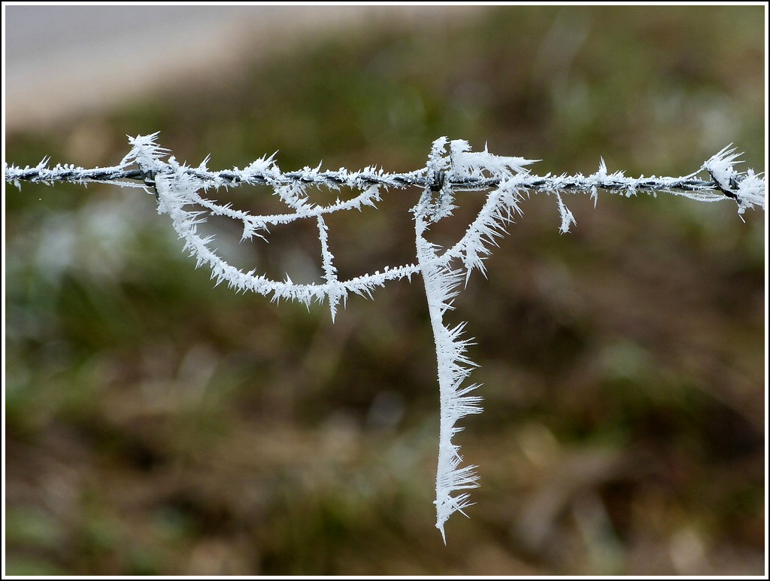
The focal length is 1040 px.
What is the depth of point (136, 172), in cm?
37.5
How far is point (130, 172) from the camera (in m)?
0.374
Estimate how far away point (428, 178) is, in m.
0.367
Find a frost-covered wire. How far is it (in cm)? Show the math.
Pixel: (425, 214)
Opposite edges: (10, 182), (765, 203)
Span in pixels = √((765 - 10)² + (203 - 182)²) = 755 px
Physical span ≈ 27.0 cm
Depth = focal length × physical span / span in pixels = 1040 × 27.0 / 755 = 37.2 cm
